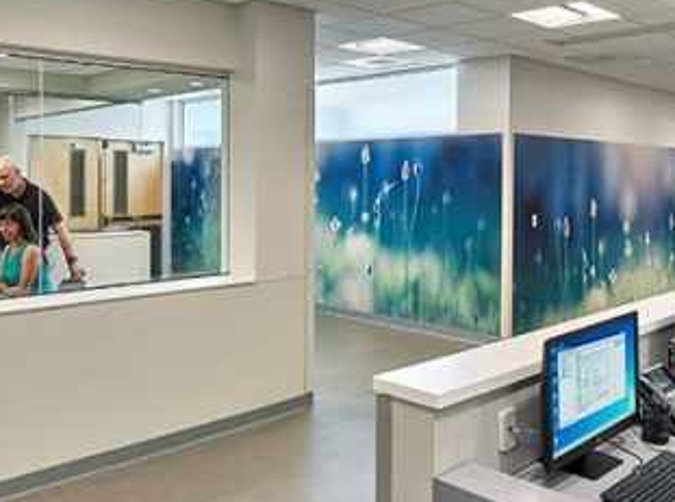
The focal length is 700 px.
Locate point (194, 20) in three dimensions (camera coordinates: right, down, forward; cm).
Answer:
(-91, -149, 448)

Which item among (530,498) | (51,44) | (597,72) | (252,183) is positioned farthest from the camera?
(597,72)

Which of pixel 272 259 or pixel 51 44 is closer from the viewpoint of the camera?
pixel 51 44

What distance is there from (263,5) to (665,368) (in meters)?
3.31

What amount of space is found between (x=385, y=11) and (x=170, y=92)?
5.21ft

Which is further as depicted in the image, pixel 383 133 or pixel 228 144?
pixel 383 133

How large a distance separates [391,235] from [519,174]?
1.73 m

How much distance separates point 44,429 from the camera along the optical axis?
400 cm

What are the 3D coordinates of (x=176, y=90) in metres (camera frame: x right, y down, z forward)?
(-1.09, -1.11, 4.84)

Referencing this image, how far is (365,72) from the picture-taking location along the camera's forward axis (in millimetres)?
7808

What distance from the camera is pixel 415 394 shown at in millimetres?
1824

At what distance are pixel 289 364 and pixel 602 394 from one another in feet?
10.2

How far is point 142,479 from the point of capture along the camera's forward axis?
4.06m

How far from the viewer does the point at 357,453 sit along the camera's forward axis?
4267 millimetres

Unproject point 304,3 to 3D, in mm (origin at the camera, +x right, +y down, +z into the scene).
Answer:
(-214, -1663, 4578)

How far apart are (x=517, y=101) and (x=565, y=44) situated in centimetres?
87

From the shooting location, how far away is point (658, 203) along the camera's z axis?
8565 millimetres

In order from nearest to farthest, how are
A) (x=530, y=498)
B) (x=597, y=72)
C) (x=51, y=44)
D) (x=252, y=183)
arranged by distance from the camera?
1. (x=530, y=498)
2. (x=51, y=44)
3. (x=252, y=183)
4. (x=597, y=72)

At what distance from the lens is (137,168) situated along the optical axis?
4.90 m

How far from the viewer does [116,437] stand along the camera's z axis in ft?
14.0

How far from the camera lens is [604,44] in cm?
577

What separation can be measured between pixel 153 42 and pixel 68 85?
1.84 feet
